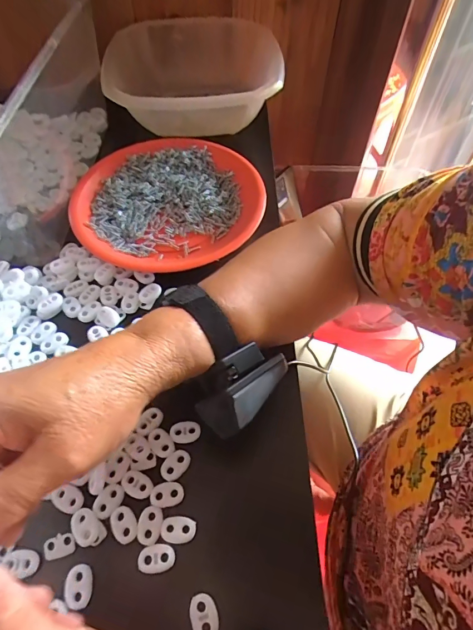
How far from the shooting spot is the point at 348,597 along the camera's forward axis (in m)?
0.315

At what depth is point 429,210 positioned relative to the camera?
24.2 centimetres

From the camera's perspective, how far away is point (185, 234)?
389 mm

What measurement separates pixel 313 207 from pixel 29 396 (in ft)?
2.281

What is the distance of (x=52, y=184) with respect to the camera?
429mm

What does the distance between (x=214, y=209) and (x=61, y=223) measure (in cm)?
15.3

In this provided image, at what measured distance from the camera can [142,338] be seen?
0.222 m

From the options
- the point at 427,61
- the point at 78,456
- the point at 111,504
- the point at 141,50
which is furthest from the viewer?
the point at 427,61

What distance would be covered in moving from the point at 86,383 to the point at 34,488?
0.051 metres

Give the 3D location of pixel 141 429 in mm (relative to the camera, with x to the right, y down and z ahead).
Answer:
(-71, 86, 282)

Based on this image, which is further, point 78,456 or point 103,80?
point 103,80

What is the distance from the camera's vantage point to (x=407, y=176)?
2.338 feet

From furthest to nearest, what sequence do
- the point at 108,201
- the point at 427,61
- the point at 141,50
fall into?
the point at 427,61 → the point at 141,50 → the point at 108,201

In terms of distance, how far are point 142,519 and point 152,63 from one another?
0.523 metres

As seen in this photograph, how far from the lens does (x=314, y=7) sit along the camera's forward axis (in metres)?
0.549

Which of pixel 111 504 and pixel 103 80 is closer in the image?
pixel 111 504

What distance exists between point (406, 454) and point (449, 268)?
13.6cm

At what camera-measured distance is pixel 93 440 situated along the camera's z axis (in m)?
0.184

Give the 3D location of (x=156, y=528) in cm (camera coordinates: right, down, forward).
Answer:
(-5.3, 14.0, 24.8)

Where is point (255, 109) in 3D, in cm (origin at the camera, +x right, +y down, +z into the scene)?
(2.1, -23.0, 42.2)

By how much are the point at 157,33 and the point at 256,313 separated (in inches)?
17.72

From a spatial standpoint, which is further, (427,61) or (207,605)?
(427,61)

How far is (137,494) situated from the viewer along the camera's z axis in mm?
260
